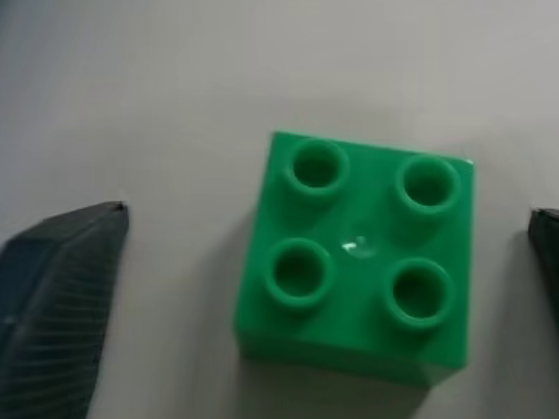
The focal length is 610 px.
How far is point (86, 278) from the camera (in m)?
0.082
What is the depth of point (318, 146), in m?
0.093
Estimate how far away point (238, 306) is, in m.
0.085
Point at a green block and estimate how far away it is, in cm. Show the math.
Location: (355, 283)
Endpoints: (345, 370), (379, 147)
Size in pixels = sqrt((379 - 345)^2 + (370 - 147)^2) = 226 px
Actual size: about 3.5 cm
Distance = focal length * actual size / size in pixels = 610 * 3.5 / 226 = 9.4 cm
